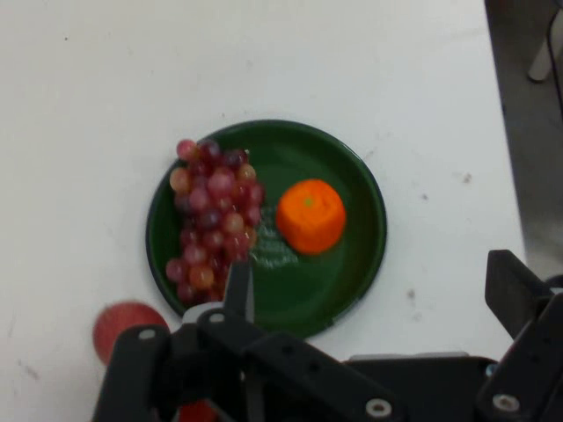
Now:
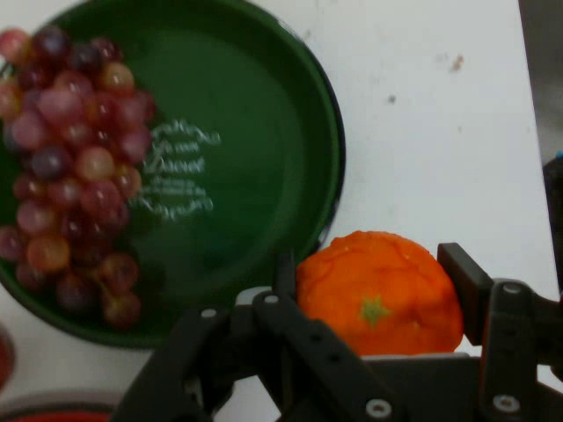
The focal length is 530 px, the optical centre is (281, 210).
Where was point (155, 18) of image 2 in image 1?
[270, 141]
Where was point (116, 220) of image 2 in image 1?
[241, 260]
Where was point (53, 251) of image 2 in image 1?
[203, 274]
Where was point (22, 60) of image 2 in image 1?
[191, 158]
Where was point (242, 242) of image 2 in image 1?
[317, 284]
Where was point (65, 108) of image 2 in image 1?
[224, 187]
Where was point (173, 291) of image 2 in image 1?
[270, 314]
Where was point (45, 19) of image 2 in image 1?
[194, 137]
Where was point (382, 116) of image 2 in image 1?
[412, 210]
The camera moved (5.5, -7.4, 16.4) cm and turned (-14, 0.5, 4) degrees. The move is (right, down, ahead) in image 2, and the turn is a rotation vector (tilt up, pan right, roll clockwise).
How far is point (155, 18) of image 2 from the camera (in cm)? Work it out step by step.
Same point in image 1: (270, 141)
Lens distortion: small
With the camera's turn undone = (270, 141) rotated by (14, -0.5, -4) degrees = (255, 3)
Disparity in x = 255 - 155 = 100 px
Pixels from centre = 255 - 281 = -26 px
Depth = (focal length · move right - pixels from centre · move ahead) / disparity = (530 · 5.5 - (-26) · 16.4) / 100 = (2915 - (-426.4)) / 100 = 3341.4 / 100 = 33.4 cm
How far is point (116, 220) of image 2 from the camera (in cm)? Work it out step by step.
Same point in image 1: (241, 260)
Lens distortion: small
With the camera's turn undone = (241, 260) rotated by (14, -0.5, -4) degrees = (235, 133)
Disparity in x = 235 - 116 = 119 px
Pixels from centre = 235 - 281 = -46 px
Depth = (focal length · move right - pixels from centre · move ahead) / disparity = (530 · 5.5 - (-46) · 16.4) / 119 = (2915 - (-754.4)) / 119 = 3669.4 / 119 = 30.8 cm
